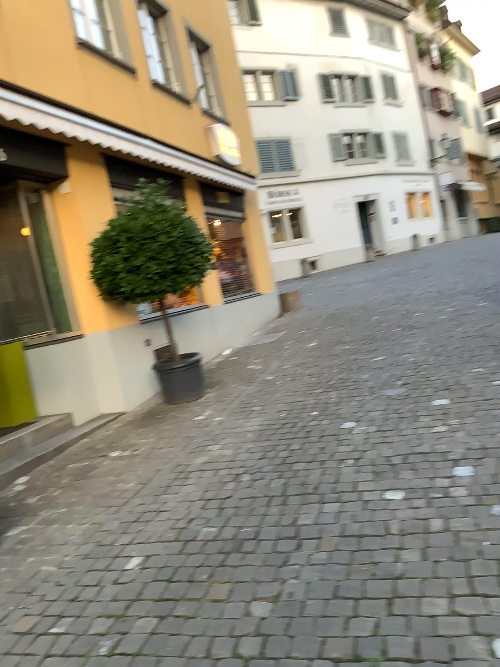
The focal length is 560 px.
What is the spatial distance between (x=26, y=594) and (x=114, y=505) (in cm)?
87

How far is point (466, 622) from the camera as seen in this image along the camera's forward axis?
1.90 metres

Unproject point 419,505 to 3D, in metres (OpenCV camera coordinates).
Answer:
(0.83, 0.87, 2.72)

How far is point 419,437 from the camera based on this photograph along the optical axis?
3574 millimetres

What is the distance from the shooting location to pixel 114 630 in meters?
2.25

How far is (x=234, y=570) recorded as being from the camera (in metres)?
2.49

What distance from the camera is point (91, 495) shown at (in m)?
3.74

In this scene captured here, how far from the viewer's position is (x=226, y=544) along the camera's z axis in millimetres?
2732

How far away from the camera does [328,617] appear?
6.78 ft

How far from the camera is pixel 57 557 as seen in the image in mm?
2969

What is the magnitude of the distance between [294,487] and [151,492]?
978 mm

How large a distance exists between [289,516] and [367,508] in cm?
40

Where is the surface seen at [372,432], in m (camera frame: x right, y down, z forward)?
(0.86, 0.74, 3.85)

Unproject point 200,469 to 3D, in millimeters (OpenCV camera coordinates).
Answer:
(-333, 985, 3844)

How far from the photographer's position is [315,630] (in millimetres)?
2018
